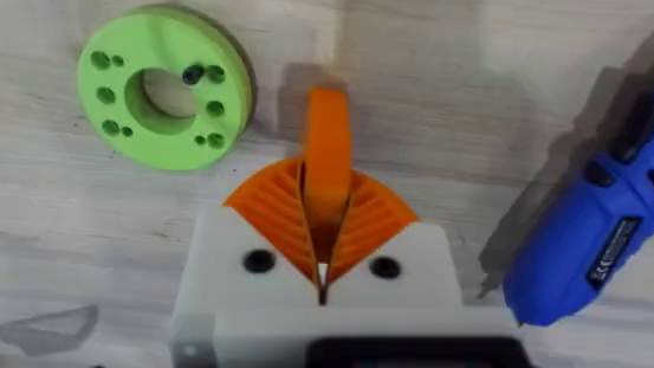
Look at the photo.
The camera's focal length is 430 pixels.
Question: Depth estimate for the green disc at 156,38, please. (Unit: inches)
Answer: 8.1 in

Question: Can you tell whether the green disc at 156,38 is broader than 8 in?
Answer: No

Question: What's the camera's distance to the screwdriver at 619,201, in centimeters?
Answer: 21.2 cm

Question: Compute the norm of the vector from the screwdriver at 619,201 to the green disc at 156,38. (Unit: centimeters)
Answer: 23.8 cm

